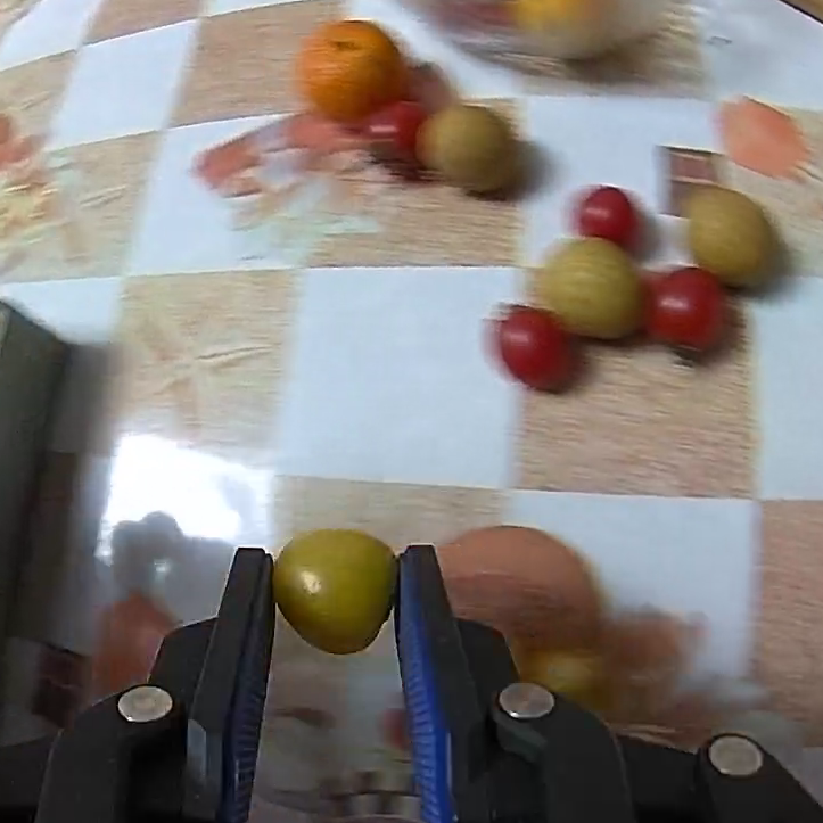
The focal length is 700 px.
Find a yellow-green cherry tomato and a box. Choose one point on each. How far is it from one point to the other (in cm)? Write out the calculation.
Yellow-green cherry tomato: pixel (331, 602), depth: about 11.2 cm
Box: pixel (27, 414), depth: about 21.4 cm
Gap across the image: about 10.3 cm
Depth gap = 21.4 - 11.2 = 10.2 cm
Distance = sqrt(gap across the image^2 + depth gap^2) = sqrt(10.3^2 + 10.2^2) = 14.5 cm
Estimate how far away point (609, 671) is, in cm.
15.2
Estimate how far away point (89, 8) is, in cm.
30.0
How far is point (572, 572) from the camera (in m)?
0.162
